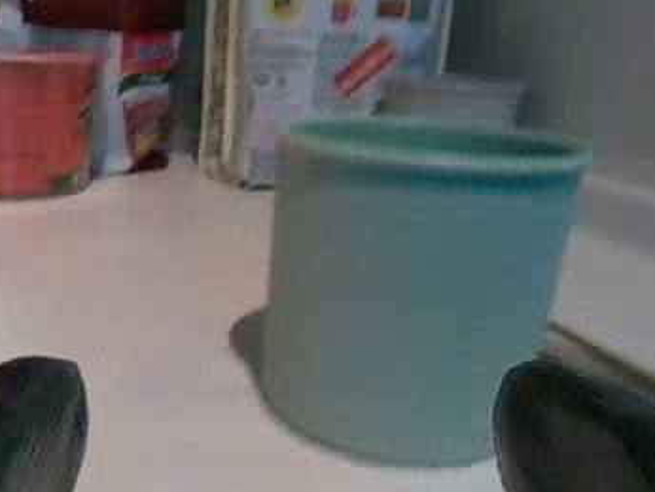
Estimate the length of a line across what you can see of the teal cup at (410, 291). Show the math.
True size ≈ 7.6 cm
Endpoints: (269, 271), (550, 311)
Size in pixels = √((550 − 269)² + (311 − 271)²) = 284 px
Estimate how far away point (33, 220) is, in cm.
42.1
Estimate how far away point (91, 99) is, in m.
0.473
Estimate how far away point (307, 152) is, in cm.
19.2
